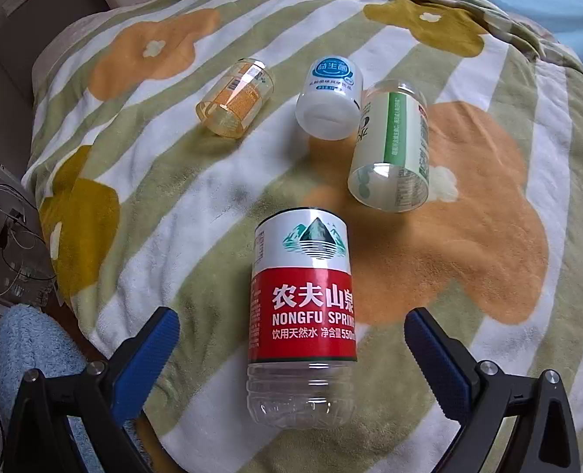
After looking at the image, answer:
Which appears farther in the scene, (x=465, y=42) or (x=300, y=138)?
(x=465, y=42)

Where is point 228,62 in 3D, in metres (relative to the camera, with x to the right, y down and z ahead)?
(-0.098, -0.272, 0.345)

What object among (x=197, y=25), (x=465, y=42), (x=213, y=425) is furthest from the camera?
(x=197, y=25)

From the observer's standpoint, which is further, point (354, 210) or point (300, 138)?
point (300, 138)

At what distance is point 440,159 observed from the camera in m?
0.225

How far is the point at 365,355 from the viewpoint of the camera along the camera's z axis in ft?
0.542

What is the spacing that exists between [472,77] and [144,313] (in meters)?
0.493

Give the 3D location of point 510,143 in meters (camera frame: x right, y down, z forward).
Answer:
(0.253, -0.107, 0.216)

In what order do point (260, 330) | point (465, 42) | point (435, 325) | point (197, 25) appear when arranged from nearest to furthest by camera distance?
point (435, 325), point (260, 330), point (465, 42), point (197, 25)

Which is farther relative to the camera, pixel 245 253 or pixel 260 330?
pixel 245 253

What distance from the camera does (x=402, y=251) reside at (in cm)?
19.2

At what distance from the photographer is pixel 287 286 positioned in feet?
0.465

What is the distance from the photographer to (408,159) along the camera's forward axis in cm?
16.3

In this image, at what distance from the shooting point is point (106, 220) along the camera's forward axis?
248mm

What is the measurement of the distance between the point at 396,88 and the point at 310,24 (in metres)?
0.295

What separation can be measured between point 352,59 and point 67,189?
44.4cm

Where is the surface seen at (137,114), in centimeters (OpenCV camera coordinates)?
(-22.1, -17.6, 31.1)

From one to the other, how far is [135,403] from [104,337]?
0.654 ft

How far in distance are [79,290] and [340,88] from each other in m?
0.327

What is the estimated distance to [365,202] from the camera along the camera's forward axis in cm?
20.9

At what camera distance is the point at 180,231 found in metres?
0.227

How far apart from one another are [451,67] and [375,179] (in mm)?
282

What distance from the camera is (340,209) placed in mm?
216
